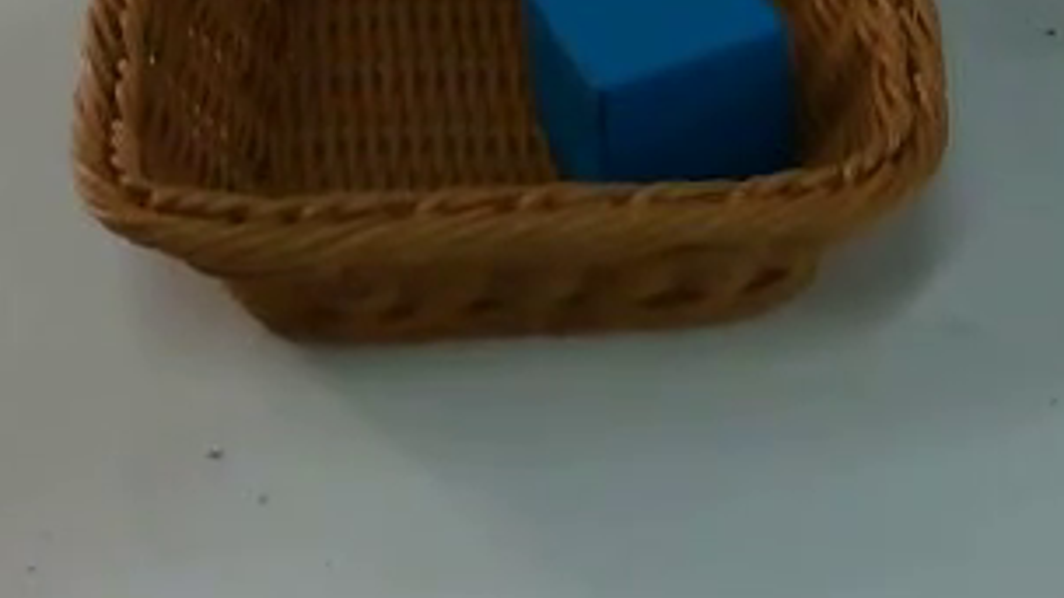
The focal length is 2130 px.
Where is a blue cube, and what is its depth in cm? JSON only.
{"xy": [656, 40], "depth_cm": 49.3}
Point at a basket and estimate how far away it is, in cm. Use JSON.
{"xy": [306, 120], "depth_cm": 55.3}
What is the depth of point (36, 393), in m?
0.51
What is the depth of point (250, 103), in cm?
54.5
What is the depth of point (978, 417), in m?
0.50
